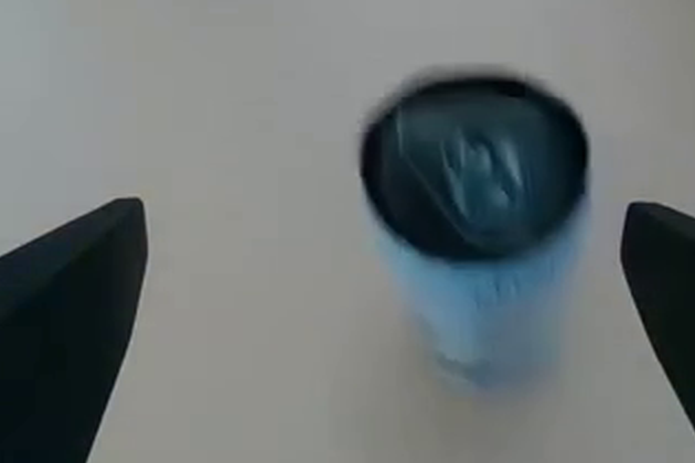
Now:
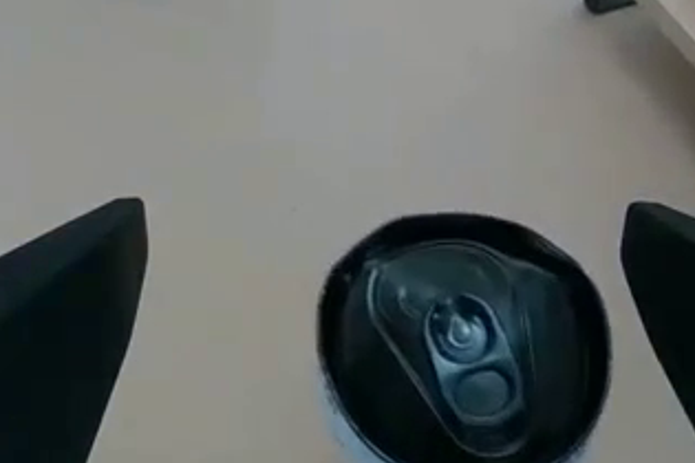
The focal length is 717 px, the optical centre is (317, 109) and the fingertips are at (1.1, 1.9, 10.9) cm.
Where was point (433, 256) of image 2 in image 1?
[449, 108]
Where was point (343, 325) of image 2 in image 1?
[382, 164]
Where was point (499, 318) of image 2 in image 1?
[501, 146]
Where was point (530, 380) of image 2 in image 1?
[525, 195]
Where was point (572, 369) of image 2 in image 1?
[559, 178]
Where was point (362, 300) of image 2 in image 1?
[395, 143]
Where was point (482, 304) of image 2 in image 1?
[488, 137]
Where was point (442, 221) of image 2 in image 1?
[458, 81]
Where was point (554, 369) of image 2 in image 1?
[546, 178]
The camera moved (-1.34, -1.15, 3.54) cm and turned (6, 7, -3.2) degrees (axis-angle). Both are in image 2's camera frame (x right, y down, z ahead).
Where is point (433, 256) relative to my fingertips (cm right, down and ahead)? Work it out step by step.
In image 1: (449, 108)
Lens distortion: small
Corrected for the turn = (449, 108) rotated by (-6, -7, 3.2) degrees = (358, 188)
Disparity in x = 358 - 433 = -75 px
Pixels from centre = 358 - 317 = 41 px
Depth = (focal length * move right - pixels from centre * move ahead) / disparity = (717 * (-1.34) - 41 * 3.54) / (-75) = (-960.78 - 145.14) / (-75) = -1105.92 / (-75) = 14.7 cm
Right of the camera = (x - centre x) * depth / focal length = (433 - 317) * 14.7 / 717 = 2.4 cm
Down from the camera = (y - centre y) * depth / focal length = (256 - 109) * 14.7 / 717 = 3.0 cm
Offset = (right, down, depth) - fingertips = (2.4, 3.0, 14.7) - (1.1, 1.9, 10.9) = (1.3, 1.1, 3.8) cm
Is that point where the fingertips would close? no
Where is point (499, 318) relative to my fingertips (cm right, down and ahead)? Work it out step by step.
In image 1: (501, 146)
Lens distortion: small
Corrected for the turn = (501, 146) rotated by (-6, -7, 3.2) degrees = (407, 228)
Disparity in x = 407 - 499 = -92 px
Pixels from centre = 407 - 317 = 90 px
Depth = (focal length * move right - pixels from centre * move ahead) / disparity = (717 * (-1.34) - 90 * 3.54) / (-92) = (-960.78 - 318.6) / (-92) = -1279.38 / (-92) = 13.9 cm
Right of the camera = (x - centre x) * depth / focal length = (499 - 317) * 13.9 / 717 = 3.5 cm
Down from the camera = (y - centre y) * depth / focal length = (318 - 109) * 13.9 / 717 = 4.1 cm
Offset = (right, down, depth) - fingertips = (3.5, 4.1, 13.9) - (1.1, 1.9, 10.9) = (2.4, 2.2, 3.0) cm
Is that point where the fingertips would close? no
